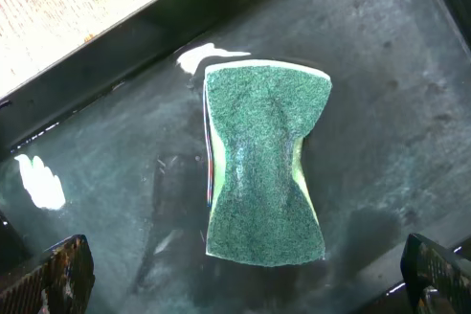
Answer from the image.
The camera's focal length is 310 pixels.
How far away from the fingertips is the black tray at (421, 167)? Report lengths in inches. 4.7
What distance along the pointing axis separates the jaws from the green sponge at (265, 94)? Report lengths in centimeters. 4.9
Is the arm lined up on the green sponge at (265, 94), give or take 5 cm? Yes.
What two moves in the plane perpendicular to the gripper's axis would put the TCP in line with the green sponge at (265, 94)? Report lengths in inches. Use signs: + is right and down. 0.3, -1.4
